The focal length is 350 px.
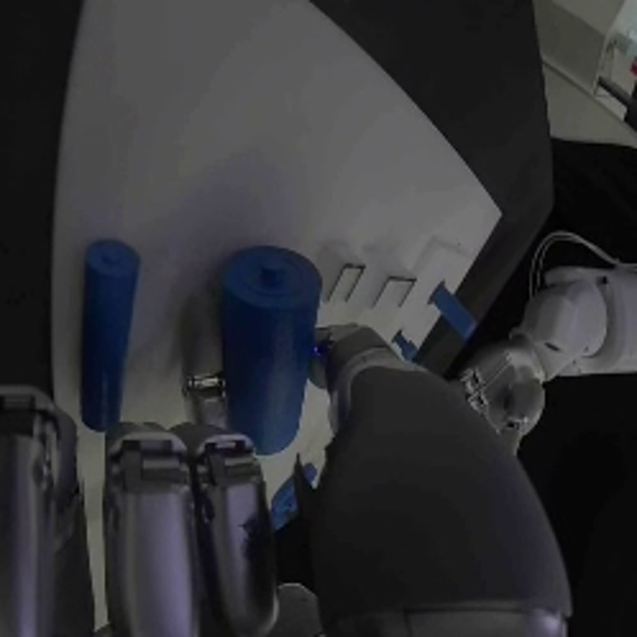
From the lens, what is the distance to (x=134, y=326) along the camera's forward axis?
3.87 inches

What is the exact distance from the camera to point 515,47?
180 millimetres

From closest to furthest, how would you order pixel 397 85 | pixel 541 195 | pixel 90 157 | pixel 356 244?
pixel 90 157
pixel 397 85
pixel 356 244
pixel 541 195

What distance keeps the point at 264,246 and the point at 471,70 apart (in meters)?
0.137

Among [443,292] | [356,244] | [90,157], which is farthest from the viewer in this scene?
[443,292]

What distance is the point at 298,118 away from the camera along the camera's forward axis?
0.102 meters

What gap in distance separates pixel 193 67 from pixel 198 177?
0.96 inches

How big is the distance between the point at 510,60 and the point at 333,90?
0.158 meters

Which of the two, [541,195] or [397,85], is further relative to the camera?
[541,195]

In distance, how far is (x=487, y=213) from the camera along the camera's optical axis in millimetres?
306

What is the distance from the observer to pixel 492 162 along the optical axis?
0.250 meters

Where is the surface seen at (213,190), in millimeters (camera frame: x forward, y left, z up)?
(95, 29, 30)

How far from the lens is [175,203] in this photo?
0.287 ft

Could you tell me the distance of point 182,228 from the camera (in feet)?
0.308

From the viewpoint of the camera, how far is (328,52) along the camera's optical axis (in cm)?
9.5

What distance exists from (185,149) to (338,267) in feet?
0.311

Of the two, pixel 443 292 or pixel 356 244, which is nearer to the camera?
pixel 356 244

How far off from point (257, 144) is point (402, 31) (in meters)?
0.068

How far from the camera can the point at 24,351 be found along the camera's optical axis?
0.243 ft

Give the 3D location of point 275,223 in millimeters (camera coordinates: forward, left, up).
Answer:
(121, 15, 27)

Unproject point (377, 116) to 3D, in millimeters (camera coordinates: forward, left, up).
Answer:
(127, -23, 63)

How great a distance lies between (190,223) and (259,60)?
0.041 meters

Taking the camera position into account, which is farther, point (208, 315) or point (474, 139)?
point (474, 139)
